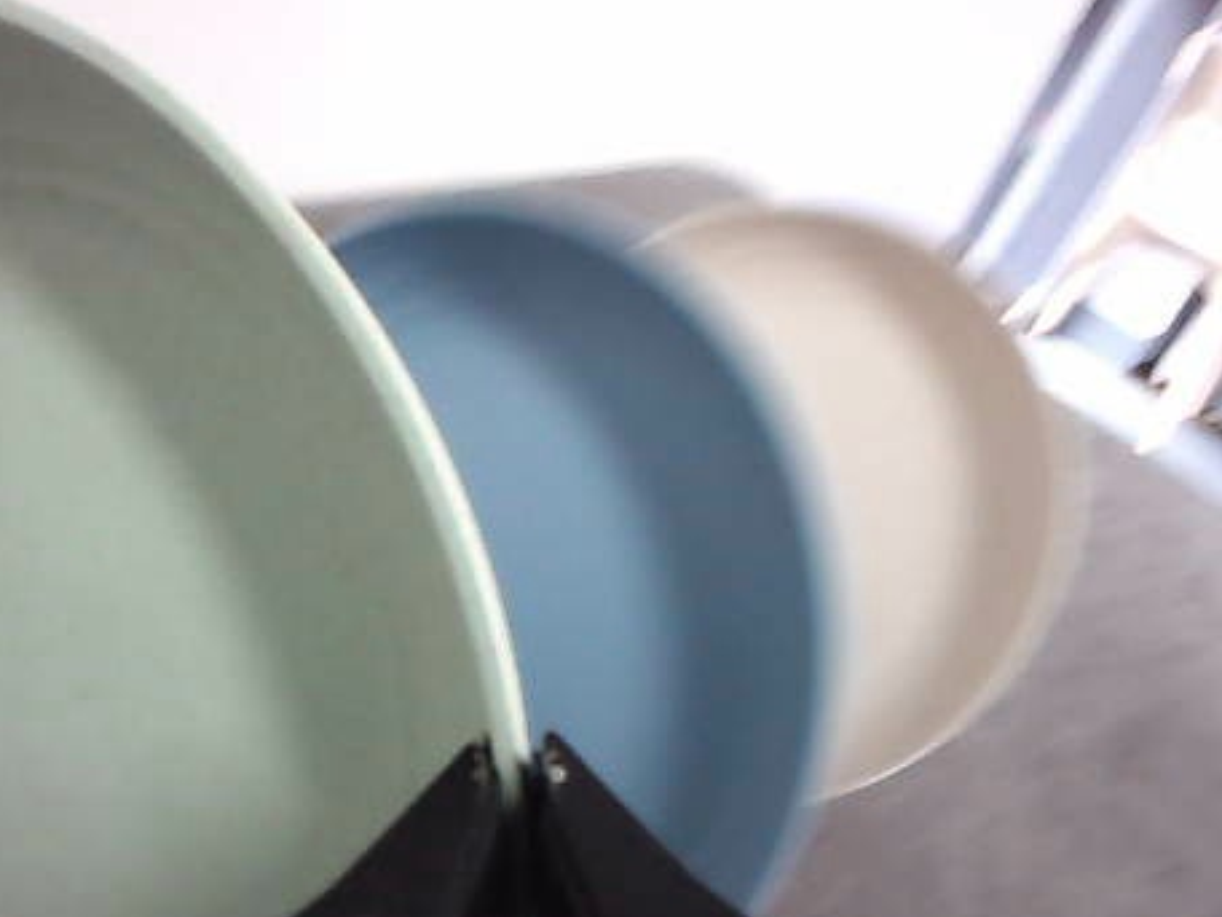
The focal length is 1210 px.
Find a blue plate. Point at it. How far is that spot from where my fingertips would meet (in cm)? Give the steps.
Where the fingertips would meet: pixel (514, 776), depth: about 13.3 cm
Blue plate: pixel (641, 500), depth: about 29.2 cm
Forward = object depth - fingertip depth = 29.2 - 13.3 = 15.9 cm
Right of the fingertips: about 3.0 cm
Down from the fingertips: about -3.4 cm
Straight-line distance = sqrt(forward^2 + right^2 + down^2) = sqrt(15.9^2 + 3.0^2 + (-3.4)^2) = 16.5 cm
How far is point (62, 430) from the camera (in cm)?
16.9
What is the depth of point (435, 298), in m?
0.317
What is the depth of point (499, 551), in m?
0.316
